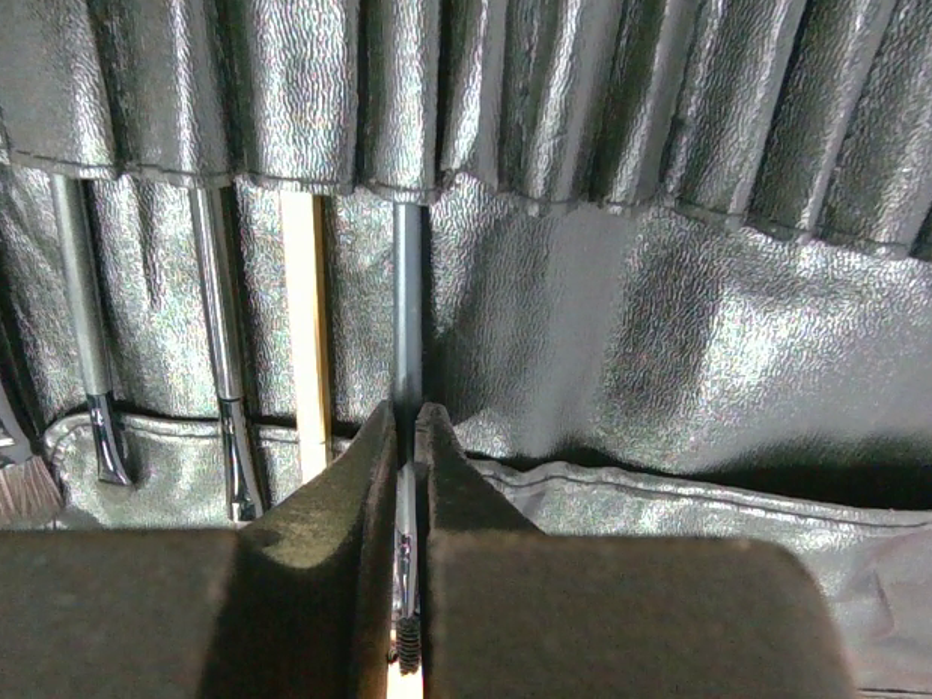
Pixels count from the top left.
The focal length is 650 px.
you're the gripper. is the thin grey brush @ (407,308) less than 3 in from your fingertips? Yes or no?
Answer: Yes.
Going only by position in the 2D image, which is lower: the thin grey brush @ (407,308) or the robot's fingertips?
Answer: The robot's fingertips.
